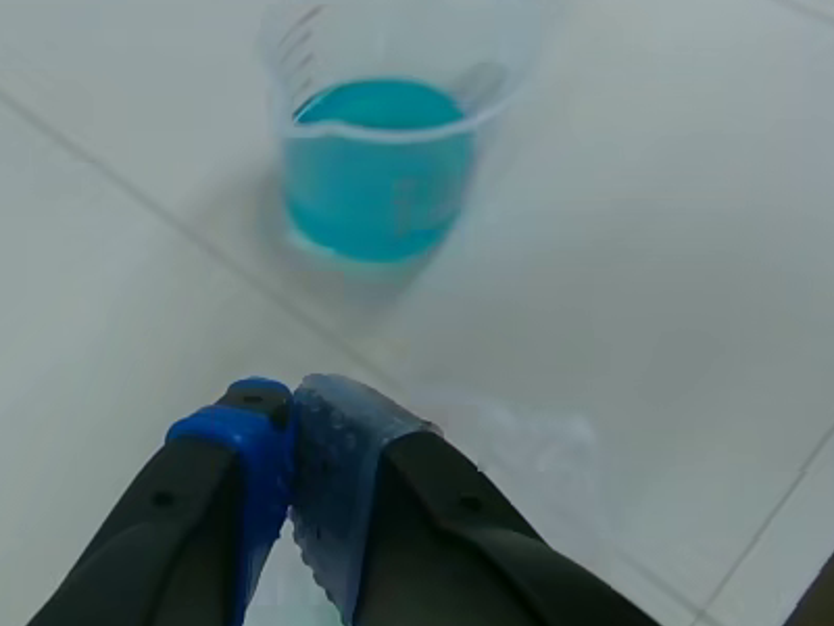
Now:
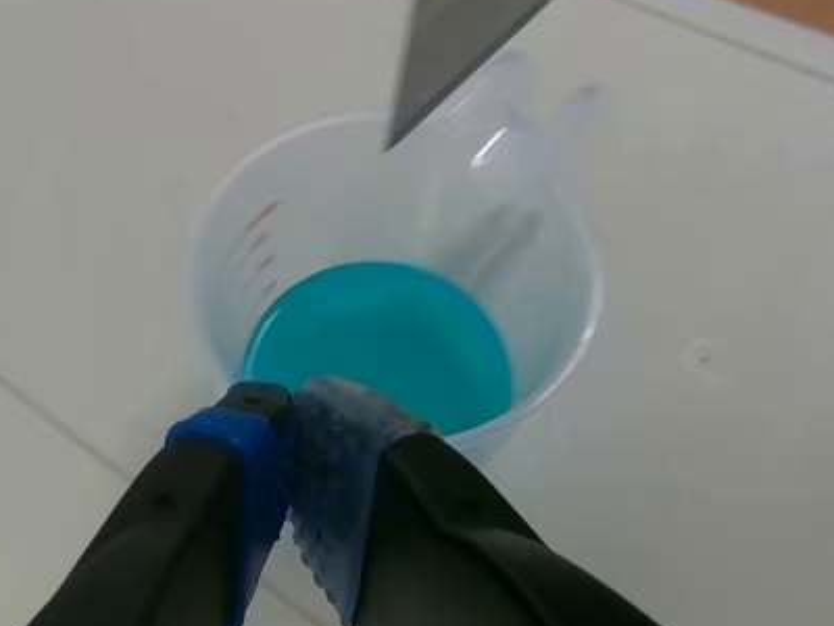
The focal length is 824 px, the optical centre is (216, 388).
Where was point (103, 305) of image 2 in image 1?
[171, 112]
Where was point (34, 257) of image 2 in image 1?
[118, 75]
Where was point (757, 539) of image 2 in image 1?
[648, 291]
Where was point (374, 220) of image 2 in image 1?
[389, 35]
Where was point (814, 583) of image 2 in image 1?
[683, 320]
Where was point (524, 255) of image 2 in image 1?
[495, 65]
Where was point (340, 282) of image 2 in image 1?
[359, 90]
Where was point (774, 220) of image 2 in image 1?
[690, 79]
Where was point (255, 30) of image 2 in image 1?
out of view
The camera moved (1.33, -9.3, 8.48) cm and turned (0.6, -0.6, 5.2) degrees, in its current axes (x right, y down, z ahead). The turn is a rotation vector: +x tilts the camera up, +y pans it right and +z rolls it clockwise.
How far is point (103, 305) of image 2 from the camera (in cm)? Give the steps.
Same point in image 1: (171, 112)
Lens distortion: small
Corrected for the turn = (171, 112) rotated by (-0.6, 0.6, -5.2) degrees = (155, 127)
Parallax in y = 127 - 305 = -178 px
Pixels from centre = 127 - 388 = -261 px
Depth = (focal length * move down - pixels from centre * move ahead) / parallax = (824 * (-9.3) - (-261) * 8.48) / (-178) = (-7663.2 - (-2213.28)) / (-178) = -5449.92 / (-178) = 30.6 cm
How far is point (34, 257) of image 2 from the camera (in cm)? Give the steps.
Same point in image 1: (118, 75)
Lens distortion: small
Corrected for the turn = (118, 75) rotated by (-0.6, 0.6, -5.2) degrees = (100, 95)
Parallax in y = 95 - 257 = -162 px
Pixels from centre = 95 - 388 = -293 px
Depth = (focal length * move down - pixels from centre * move ahead) / parallax = (824 * (-9.3) - (-293) * 8.48) / (-162) = (-7663.2 - (-2484.64)) / (-162) = -5178.56 / (-162) = 32.0 cm
